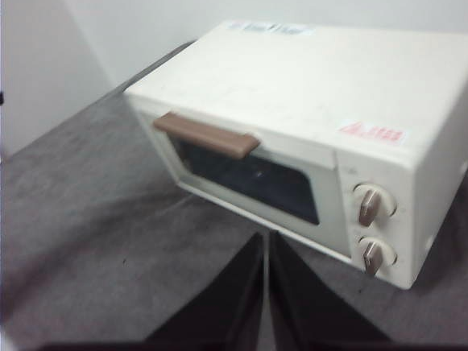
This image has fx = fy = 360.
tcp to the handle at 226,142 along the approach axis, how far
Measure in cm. 22.3 cm
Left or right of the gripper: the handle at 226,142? left
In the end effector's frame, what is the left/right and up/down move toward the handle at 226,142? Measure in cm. left: 3.6 cm / down: 4.0 cm
